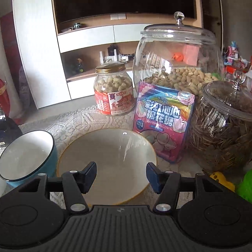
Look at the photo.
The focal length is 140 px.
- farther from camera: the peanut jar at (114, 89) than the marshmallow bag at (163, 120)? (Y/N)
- Y
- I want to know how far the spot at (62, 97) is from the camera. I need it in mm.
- 1526 mm
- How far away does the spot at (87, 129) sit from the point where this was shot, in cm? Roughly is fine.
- 39 cm
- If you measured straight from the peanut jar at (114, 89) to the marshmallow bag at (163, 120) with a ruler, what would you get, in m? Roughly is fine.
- 0.18 m
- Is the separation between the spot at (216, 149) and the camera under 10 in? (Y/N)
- Y
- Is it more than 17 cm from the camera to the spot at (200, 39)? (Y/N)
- Y
